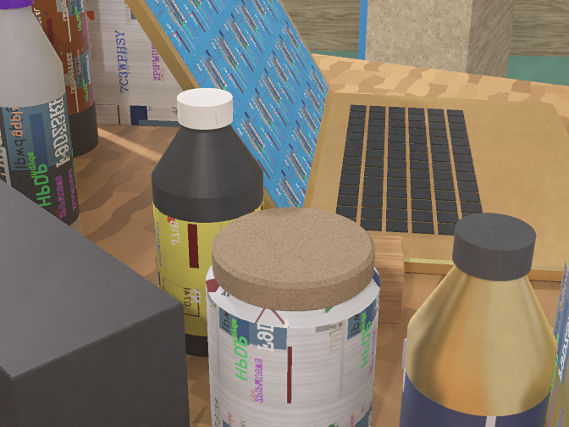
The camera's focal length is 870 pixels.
Could you check which is nearer to the camera, the spot at pixel (x=218, y=102) or the spot at pixel (x=359, y=149)? Tell me briefly. Answer: Should be the spot at pixel (x=218, y=102).
Could you check which is nearer to the camera, the laptop near (x=381, y=141) or the spot at pixel (x=246, y=290)? Tell me briefly. Answer: Should be the spot at pixel (x=246, y=290).
Could you check which is nearer to the camera, the jar near (x=292, y=320) or the bottle near (x=200, y=201)? Tell me briefly. Answer: Should be the jar.
Could you check which is nearer to the camera, the spot at pixel (x=560, y=355) or the spot at pixel (x=459, y=131)? Tell me briefly. Answer: Should be the spot at pixel (x=560, y=355).
